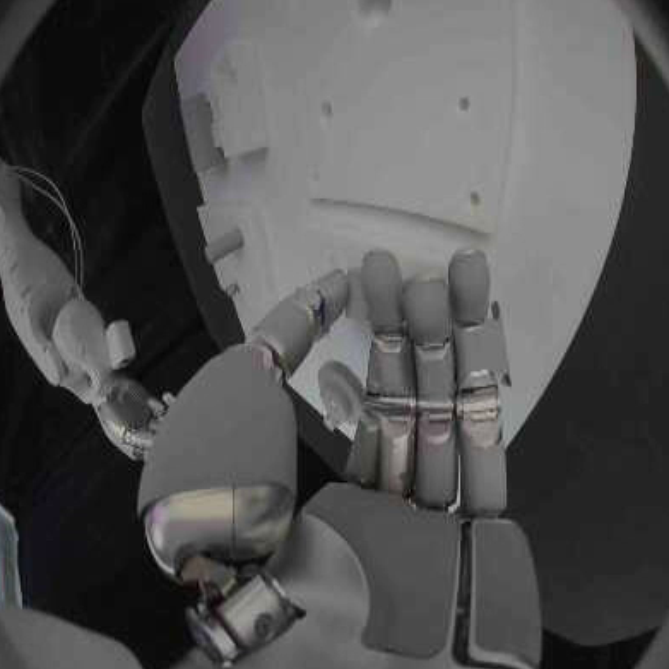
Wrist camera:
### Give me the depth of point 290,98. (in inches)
4.6 inches.

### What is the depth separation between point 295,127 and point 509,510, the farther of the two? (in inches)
0.9 inches.

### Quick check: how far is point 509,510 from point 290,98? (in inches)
12.1 inches.

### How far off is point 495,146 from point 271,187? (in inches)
6.2 inches.

